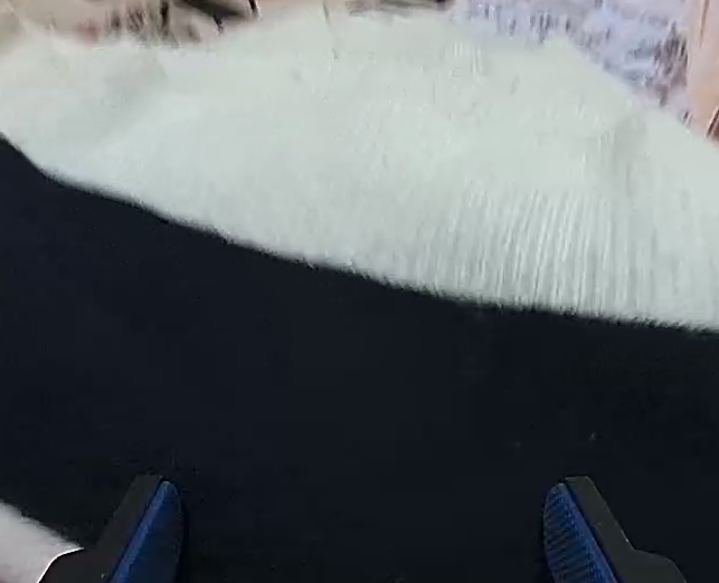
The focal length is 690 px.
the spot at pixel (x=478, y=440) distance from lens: 0.133 m
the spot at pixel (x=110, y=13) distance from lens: 0.458 m
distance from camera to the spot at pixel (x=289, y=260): 0.168 m
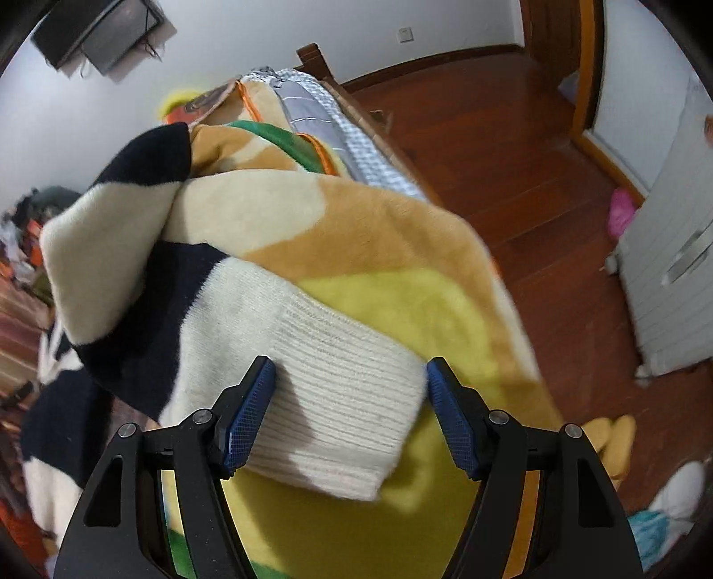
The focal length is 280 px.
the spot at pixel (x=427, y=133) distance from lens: 0.970 m
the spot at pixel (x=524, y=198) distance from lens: 0.733 m
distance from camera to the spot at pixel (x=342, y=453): 0.098 m
